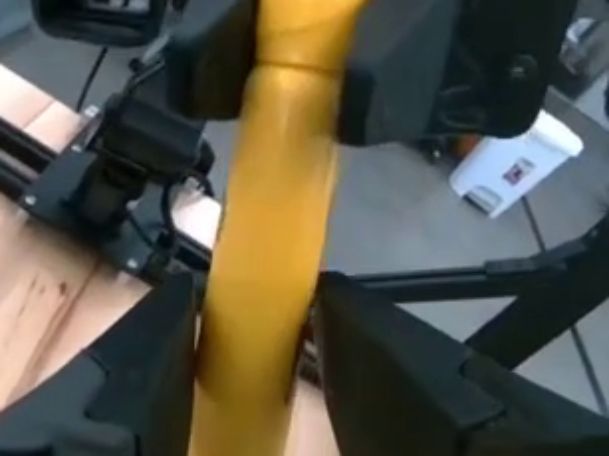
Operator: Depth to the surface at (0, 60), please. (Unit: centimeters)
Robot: 224.6
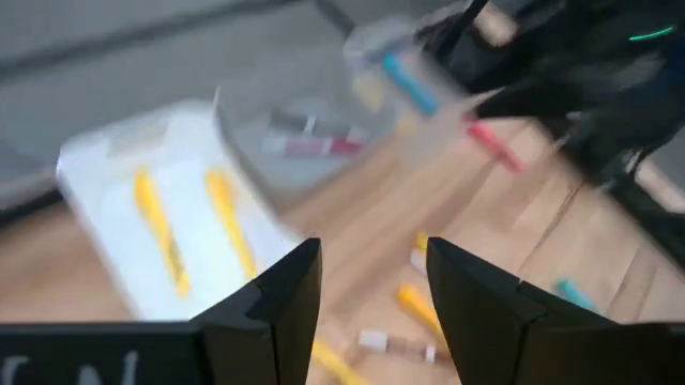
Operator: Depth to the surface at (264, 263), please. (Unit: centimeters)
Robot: 37.7
